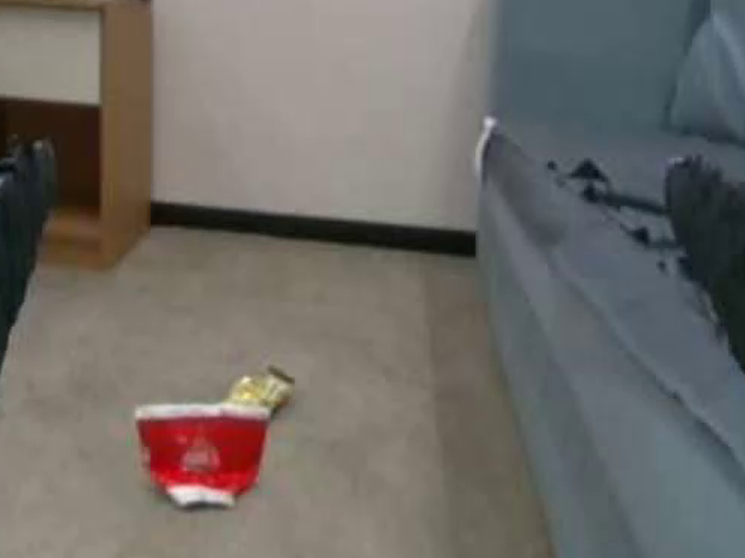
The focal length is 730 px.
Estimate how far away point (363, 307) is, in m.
1.508
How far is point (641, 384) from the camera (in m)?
0.532
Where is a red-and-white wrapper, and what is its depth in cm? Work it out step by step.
Location: (202, 450)
Edge pixels: (142, 454), (261, 454)
Apparent size = 261 - 142 = 119 px
True size: about 15.1 cm
Depth = focal length * true size / apparent size = 730 * 15.1 / 119 = 92.6 cm
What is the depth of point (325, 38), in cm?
180.2
